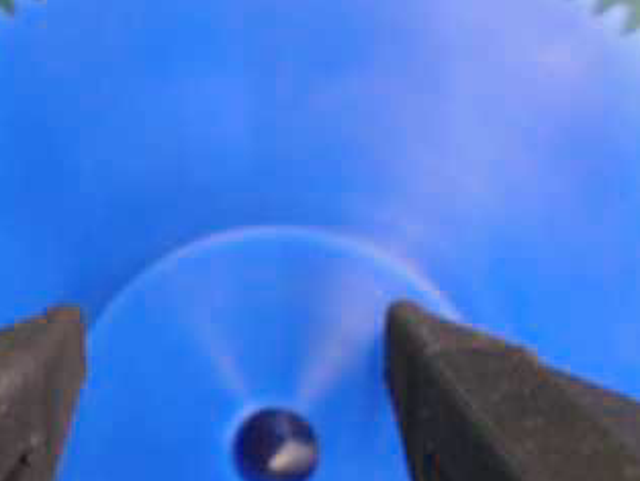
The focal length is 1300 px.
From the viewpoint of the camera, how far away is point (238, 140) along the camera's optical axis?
169 mm

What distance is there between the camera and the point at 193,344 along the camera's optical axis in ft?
0.547

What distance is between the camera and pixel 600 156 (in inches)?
6.58

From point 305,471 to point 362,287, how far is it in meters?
0.025

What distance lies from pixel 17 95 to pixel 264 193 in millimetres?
34

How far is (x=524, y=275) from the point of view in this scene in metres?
0.167

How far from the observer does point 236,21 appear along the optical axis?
16.9 centimetres

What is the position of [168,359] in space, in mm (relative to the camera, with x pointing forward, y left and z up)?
(167, 19, -15)

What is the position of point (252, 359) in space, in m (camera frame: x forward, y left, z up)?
(0.166, 0.009, -0.015)

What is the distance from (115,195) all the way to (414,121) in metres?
0.040

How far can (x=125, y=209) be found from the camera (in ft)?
0.550

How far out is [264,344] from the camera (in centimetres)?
16.6

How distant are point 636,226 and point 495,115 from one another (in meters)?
0.023

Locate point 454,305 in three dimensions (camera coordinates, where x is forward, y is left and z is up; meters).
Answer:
(0.168, -0.017, -0.008)

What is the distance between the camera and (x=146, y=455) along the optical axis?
0.543 ft

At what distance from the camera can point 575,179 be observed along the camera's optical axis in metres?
0.167

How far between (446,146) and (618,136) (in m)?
0.022
